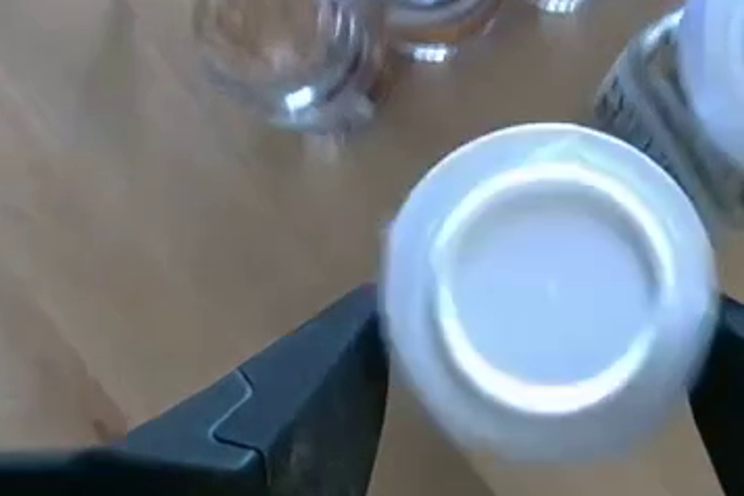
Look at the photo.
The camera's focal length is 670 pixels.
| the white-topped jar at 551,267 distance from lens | 3 in |
